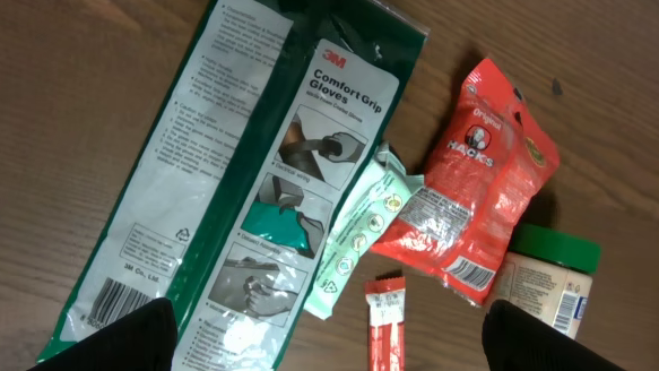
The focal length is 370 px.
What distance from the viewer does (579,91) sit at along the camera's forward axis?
33.5 cm

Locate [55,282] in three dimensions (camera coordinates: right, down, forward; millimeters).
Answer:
(-171, 60, 224)

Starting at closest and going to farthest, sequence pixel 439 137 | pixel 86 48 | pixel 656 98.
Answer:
pixel 86 48 → pixel 439 137 → pixel 656 98

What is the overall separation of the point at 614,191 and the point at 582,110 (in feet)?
0.297

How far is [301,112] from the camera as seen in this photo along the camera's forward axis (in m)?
0.232

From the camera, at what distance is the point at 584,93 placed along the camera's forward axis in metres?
0.338

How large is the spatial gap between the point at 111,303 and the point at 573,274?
315 millimetres

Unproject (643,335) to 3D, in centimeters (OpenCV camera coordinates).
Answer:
(33.5, 16.0, 38.8)

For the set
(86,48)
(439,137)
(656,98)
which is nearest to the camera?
(86,48)

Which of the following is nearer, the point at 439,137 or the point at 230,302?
the point at 230,302

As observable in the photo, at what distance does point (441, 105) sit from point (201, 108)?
182 mm

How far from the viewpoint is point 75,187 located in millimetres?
224

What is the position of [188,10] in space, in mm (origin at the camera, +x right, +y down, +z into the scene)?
(-91, -112, 235)

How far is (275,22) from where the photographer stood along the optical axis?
234 mm

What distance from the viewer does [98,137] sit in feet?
0.740

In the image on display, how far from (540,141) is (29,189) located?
14.28 inches

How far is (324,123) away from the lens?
0.233m

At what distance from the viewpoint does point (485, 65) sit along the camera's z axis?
27.1cm

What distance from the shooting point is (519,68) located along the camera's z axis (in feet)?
1.030

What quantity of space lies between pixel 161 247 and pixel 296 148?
0.104m

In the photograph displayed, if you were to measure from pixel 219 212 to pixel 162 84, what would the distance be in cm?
9.0

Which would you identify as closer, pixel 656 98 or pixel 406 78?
pixel 406 78

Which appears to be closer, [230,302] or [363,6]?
[230,302]
